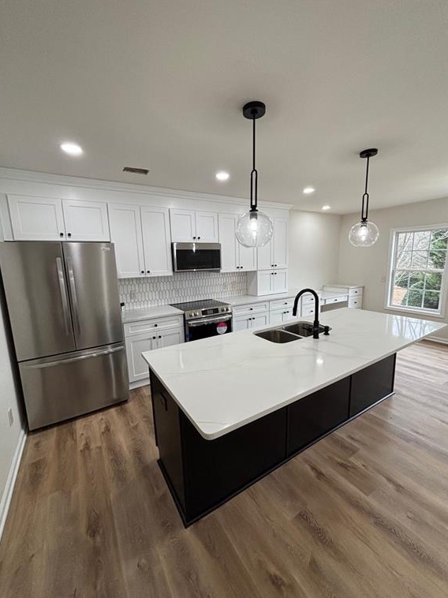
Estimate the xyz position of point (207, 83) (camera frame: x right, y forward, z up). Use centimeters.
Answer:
(-9, 130, 115)

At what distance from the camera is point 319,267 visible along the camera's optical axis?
5.60 m

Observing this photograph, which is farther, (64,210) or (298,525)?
(64,210)

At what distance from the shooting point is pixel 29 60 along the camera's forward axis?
112 centimetres

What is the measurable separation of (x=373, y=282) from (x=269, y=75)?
512 cm

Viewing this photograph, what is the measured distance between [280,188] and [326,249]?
9.19 feet

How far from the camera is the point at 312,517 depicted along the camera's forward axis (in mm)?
1513

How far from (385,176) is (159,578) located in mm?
4029

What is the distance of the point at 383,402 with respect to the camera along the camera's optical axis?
2.66 metres

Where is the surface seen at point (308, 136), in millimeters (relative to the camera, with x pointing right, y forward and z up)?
(659, 1890, 1259)

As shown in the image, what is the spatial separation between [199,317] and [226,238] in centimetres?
134

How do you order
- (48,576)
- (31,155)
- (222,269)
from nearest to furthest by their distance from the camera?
1. (48,576)
2. (31,155)
3. (222,269)

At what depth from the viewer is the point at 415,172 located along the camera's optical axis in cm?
280

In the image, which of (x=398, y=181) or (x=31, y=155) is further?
(x=398, y=181)

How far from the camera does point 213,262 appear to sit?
3633mm

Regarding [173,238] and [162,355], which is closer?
[162,355]

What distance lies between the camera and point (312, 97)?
4.67 ft

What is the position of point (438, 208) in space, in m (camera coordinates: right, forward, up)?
(3.74, 4.24, 1.58)

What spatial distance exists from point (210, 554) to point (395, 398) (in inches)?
96.9

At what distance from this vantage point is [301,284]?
5353 millimetres

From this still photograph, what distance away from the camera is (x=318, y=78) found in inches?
50.1

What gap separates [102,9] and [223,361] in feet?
5.66

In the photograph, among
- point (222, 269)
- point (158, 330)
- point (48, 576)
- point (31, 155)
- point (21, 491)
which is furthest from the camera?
point (222, 269)
